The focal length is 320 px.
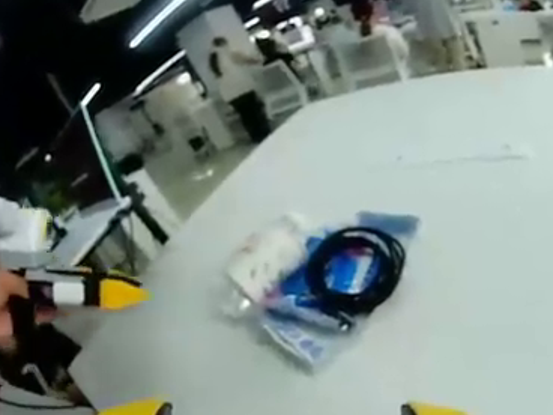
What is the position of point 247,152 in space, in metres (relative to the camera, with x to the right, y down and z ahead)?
(-0.346, -0.659, 3.757)

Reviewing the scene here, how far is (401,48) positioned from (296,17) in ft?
5.083

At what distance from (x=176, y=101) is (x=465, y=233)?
15.872 feet

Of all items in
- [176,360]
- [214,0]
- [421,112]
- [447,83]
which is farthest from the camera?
[214,0]

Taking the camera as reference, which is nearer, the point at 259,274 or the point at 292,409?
the point at 292,409

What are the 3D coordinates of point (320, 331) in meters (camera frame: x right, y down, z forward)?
(0.045, 0.125, 0.303)

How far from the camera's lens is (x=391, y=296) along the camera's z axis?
12.22 inches

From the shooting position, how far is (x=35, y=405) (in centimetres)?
28.2

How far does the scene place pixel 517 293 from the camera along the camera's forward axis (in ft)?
0.762

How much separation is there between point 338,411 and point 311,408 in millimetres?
27

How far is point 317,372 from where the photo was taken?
275 millimetres

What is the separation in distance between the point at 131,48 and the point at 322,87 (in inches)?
119.99

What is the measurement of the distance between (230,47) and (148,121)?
7.378ft

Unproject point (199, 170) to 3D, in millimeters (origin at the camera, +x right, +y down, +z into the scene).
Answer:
(-1032, -510, 4185)

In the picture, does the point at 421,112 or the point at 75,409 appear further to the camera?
the point at 421,112

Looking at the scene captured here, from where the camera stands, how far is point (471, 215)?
348 mm

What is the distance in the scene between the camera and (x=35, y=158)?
12.370 feet

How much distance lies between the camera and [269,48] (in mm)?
2928

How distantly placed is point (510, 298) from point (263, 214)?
451 mm

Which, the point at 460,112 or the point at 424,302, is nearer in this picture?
the point at 424,302

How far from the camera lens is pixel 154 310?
507 millimetres

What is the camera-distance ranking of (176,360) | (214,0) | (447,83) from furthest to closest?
(214,0) → (447,83) → (176,360)

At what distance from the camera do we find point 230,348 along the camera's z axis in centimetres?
35.5
